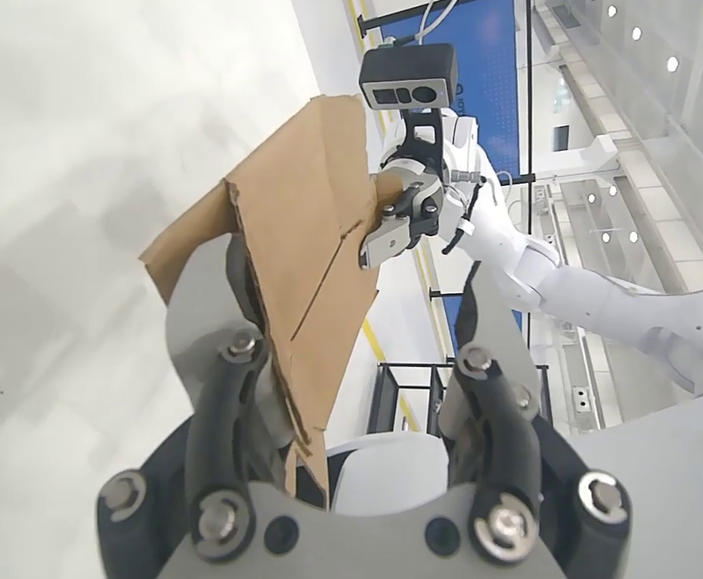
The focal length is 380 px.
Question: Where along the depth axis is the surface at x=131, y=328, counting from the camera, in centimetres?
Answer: I'd say 27.0 cm.

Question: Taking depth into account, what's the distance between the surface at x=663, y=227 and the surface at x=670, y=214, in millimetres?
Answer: I get 222 mm.

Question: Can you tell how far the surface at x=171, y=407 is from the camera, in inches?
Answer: About 11.9 in from the camera.

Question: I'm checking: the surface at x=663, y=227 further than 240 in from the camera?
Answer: nope

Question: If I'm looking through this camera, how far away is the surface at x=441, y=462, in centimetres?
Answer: 51.9 cm.

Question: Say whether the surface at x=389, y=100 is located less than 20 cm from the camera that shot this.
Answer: nope

